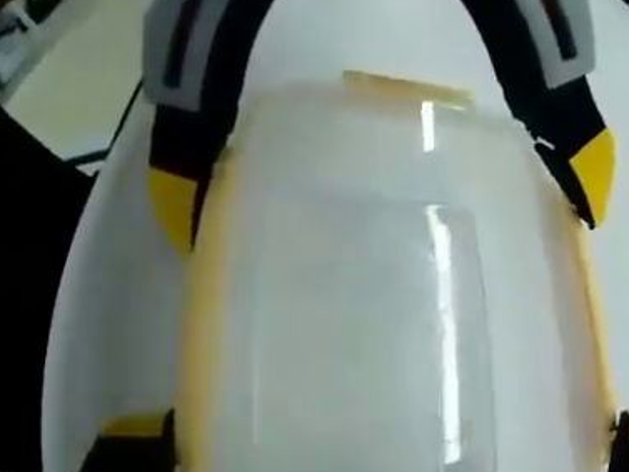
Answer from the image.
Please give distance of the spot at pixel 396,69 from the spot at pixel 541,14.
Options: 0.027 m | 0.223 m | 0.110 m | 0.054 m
0.223 m

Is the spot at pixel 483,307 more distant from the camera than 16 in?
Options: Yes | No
No

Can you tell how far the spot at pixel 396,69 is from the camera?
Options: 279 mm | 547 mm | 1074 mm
279 mm

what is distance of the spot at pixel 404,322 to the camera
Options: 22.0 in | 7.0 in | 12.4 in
7.0 in

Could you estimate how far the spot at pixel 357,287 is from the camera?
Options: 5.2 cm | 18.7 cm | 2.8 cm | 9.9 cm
18.7 cm

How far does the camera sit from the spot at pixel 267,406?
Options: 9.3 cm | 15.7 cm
15.7 cm

